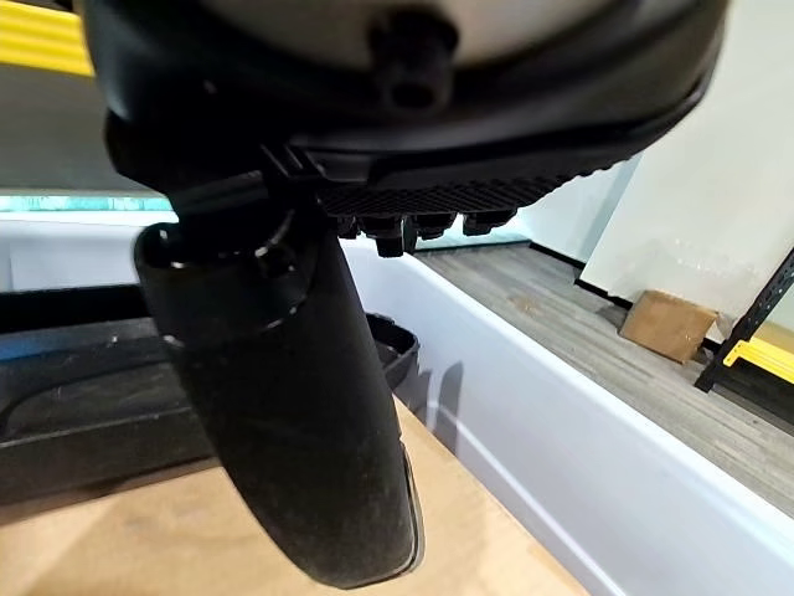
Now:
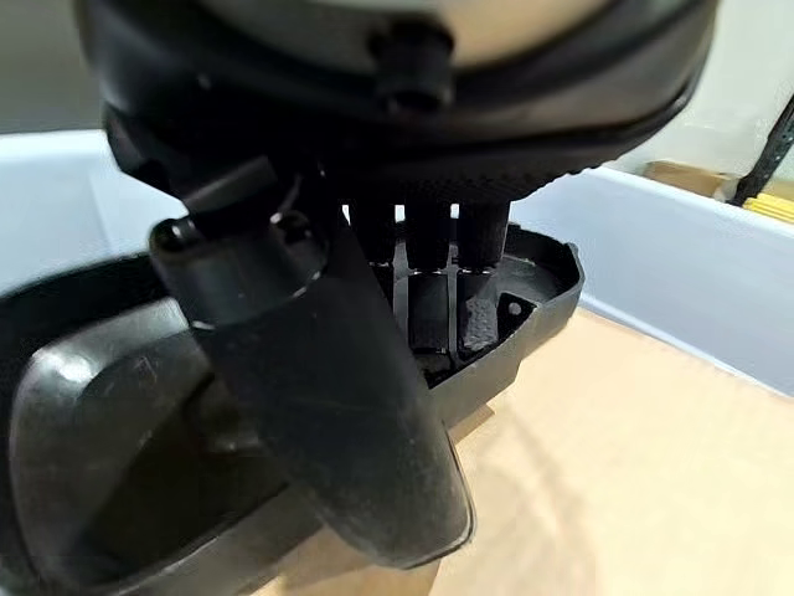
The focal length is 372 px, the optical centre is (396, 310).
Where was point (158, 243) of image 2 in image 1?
on the gripper
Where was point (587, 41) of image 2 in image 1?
on the gripper
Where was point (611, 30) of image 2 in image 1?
on the gripper
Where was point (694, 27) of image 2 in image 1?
on the gripper
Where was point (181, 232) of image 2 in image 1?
on the gripper
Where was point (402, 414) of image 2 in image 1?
on the gripper
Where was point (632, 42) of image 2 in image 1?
on the gripper
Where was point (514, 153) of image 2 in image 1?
on the gripper
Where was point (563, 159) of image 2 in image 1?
on the gripper
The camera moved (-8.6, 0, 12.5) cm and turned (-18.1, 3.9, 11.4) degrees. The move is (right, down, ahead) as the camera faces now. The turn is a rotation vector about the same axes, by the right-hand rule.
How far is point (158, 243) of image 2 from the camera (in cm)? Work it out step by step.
Same point in image 1: it moves with the camera, so can't triangulate
Depth ≈ 5.5 cm
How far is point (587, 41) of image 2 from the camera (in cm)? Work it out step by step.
Same point in image 1: it moves with the camera, so can't triangulate
Depth ≈ 4.0 cm
